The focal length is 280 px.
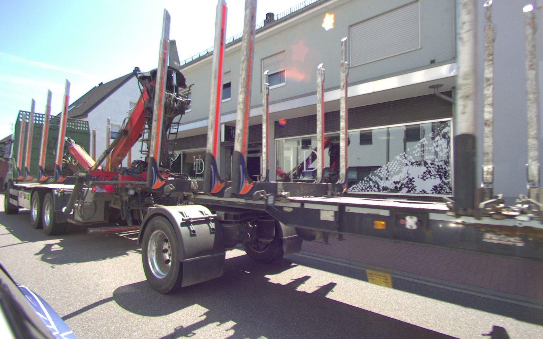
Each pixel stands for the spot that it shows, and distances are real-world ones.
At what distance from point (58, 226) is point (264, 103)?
266 inches

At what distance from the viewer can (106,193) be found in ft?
18.4

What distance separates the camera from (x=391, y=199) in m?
2.89

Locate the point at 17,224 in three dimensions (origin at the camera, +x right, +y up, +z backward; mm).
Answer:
(-7602, -1646, -8575)

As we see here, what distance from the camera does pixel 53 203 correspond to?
21.9ft

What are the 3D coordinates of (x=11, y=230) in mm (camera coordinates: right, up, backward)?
(-6763, -1598, -7470)

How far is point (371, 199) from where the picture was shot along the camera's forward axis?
287 centimetres

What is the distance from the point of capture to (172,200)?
598cm

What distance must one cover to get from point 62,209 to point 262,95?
594cm

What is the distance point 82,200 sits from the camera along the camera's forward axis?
18.5 ft

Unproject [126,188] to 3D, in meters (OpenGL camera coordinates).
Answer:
(-2.61, -0.36, -5.22)

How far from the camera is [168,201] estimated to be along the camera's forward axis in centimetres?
583

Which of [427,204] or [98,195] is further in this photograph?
[98,195]

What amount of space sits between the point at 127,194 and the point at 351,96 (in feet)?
14.0

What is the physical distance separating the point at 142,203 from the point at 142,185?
1.12 ft

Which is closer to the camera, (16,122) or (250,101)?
(250,101)

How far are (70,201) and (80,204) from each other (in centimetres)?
86

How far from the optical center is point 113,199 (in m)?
5.89

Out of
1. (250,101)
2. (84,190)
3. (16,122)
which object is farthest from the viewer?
(16,122)

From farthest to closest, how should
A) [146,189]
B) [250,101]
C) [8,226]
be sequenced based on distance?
1. [8,226]
2. [146,189]
3. [250,101]

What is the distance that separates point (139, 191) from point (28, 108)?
819cm

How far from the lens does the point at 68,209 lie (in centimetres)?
623

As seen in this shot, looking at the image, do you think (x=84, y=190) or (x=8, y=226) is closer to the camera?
(x=84, y=190)
